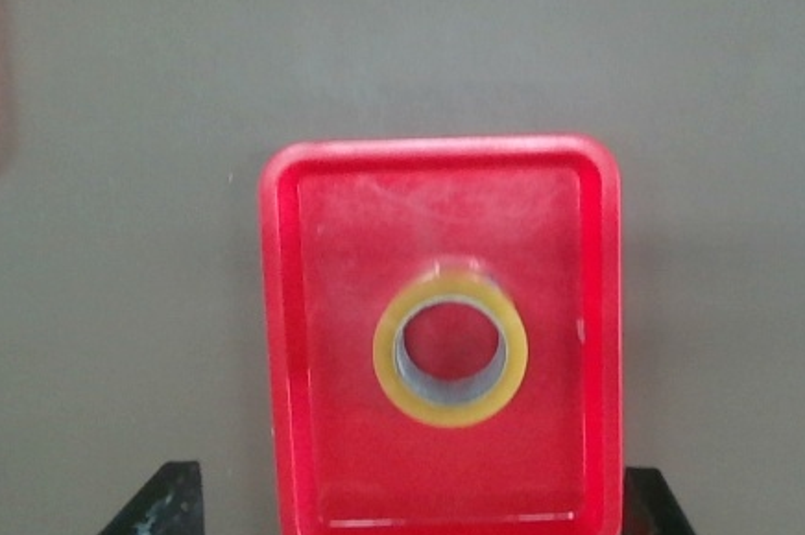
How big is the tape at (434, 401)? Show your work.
Physical size ~ 11.4 cm
Opposite edges: (450, 272), (450, 427)
Apparent size = 427 - 272 = 155 px
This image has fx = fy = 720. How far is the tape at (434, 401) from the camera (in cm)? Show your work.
Depth = focal length * physical size / apparent size = 720 * 11.4 / 155 = 53.0 cm
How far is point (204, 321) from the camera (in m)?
0.56
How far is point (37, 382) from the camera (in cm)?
56.8
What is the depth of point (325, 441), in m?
0.57
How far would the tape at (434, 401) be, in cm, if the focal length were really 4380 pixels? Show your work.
Depth = focal length * physical size / apparent size = 4380 * 11.4 / 155 = 322.1 cm
